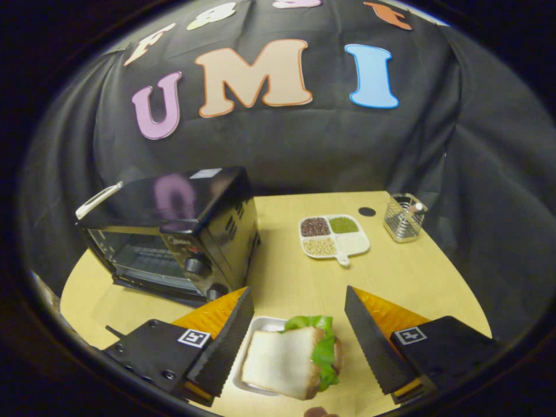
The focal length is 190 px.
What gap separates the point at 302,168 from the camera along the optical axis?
0.621 meters

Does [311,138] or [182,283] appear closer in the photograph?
[182,283]

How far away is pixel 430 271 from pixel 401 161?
460 millimetres

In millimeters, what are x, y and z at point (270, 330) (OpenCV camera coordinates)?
(-19, 205, 226)

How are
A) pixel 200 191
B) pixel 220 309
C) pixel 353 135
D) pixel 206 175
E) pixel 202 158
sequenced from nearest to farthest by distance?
1. pixel 220 309
2. pixel 200 191
3. pixel 206 175
4. pixel 353 135
5. pixel 202 158

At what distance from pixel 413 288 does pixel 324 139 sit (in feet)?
1.726

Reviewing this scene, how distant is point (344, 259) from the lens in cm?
33.5

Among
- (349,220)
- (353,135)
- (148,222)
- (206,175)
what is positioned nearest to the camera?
(148,222)

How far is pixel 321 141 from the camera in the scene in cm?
55.7

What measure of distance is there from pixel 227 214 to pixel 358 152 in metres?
0.494

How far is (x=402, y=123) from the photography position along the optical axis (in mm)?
470

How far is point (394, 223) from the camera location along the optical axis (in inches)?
15.04

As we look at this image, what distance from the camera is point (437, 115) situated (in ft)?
1.375

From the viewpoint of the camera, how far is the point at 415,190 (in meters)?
0.592

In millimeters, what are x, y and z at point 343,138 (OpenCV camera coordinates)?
(201, -260, 540)

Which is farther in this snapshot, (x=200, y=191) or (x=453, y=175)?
(x=453, y=175)

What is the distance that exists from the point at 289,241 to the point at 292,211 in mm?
128

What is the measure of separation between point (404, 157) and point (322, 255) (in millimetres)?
512

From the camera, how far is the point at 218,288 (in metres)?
0.232

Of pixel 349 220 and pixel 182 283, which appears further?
pixel 349 220

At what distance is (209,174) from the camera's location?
0.333 metres

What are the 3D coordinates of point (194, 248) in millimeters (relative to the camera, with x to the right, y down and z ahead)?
(-95, 49, 194)

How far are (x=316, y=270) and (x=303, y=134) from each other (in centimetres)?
45.7
